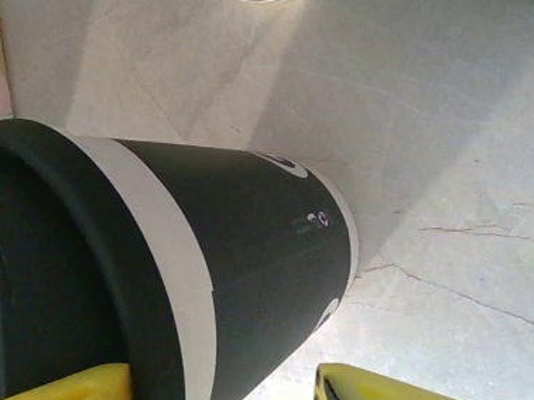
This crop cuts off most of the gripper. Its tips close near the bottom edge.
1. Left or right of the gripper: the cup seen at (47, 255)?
Left
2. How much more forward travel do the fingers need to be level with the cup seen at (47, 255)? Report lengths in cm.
1.1 cm
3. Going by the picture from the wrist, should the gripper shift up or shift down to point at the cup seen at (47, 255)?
Up
